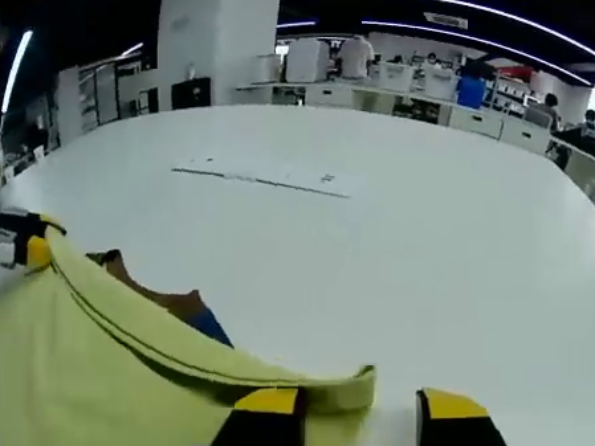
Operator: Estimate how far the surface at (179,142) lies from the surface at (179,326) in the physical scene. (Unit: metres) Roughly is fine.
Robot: ~0.53 m
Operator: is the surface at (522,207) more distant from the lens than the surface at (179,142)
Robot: no
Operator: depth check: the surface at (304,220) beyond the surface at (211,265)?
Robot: yes
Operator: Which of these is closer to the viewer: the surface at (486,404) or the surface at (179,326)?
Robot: the surface at (486,404)
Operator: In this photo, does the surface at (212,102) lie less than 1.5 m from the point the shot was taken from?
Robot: no
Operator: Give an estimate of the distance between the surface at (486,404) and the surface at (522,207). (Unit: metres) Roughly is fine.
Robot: ~0.31 m
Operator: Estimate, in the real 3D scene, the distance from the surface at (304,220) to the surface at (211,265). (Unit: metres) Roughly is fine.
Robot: ~0.09 m
